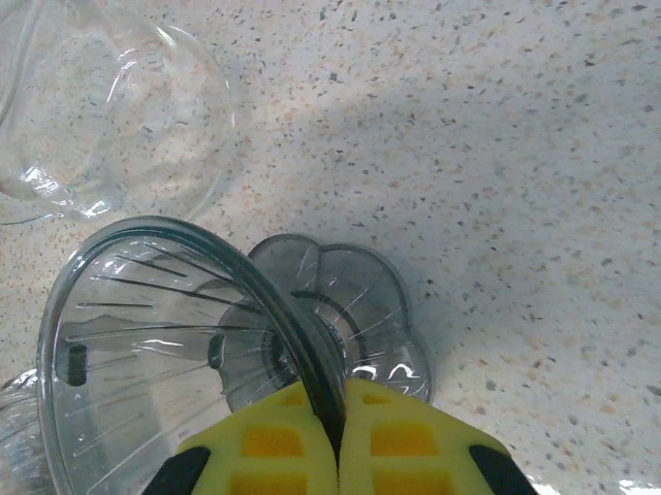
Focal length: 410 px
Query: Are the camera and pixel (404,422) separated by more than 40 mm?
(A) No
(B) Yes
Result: B
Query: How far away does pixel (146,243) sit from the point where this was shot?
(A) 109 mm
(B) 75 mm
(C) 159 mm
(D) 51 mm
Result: A
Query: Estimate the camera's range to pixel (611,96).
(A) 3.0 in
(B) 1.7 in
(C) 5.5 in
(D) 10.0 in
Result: C
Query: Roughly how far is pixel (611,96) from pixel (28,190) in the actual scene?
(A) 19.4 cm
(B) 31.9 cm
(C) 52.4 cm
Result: B
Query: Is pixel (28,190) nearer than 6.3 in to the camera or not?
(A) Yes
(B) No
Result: B
